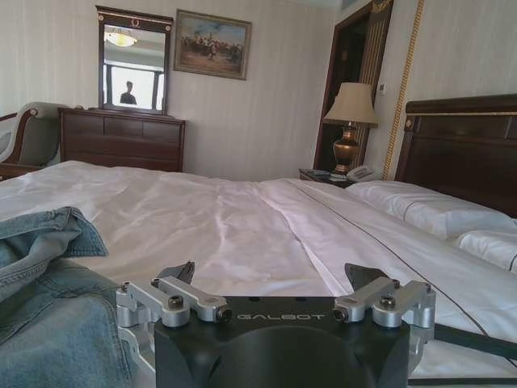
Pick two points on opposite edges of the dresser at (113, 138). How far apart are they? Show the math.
Actual size ≈ 114.8 cm
Edges: (61, 134), (182, 144)
Size in the image = √((182 - 61)² + (144 - 134)²) = 121 px
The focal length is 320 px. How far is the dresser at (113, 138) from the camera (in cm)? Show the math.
Distance from the camera = focal length · actual size / size in the image = 320 · 114.8 / 121 = 303.6 cm
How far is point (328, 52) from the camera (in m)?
3.77
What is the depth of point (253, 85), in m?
3.71
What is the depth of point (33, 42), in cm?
323.5
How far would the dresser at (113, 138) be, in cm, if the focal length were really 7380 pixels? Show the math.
Distance from the camera = focal length · actual size / size in the image = 7380 · 114.8 / 121 = 7001.9 cm
